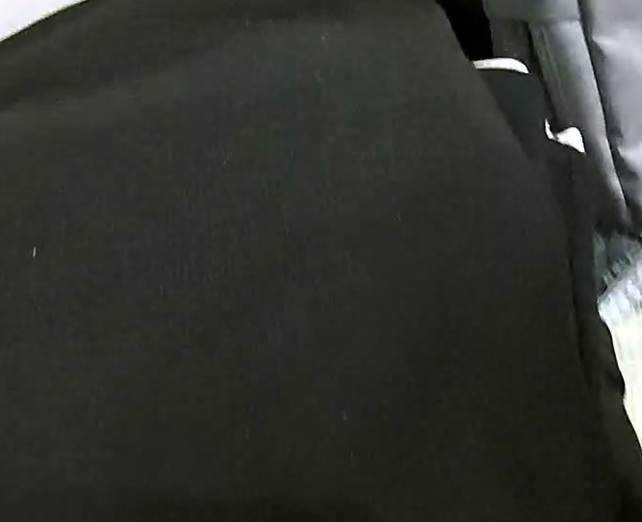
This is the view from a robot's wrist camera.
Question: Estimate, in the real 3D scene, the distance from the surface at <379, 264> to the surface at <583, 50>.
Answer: About 18.1 centimetres apart.

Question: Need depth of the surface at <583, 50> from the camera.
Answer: The surface at <583, 50> sits about 31.4 centimetres away.

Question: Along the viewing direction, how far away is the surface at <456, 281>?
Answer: Roughly 20.8 centimetres.

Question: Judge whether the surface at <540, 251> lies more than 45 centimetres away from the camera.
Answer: Nope.

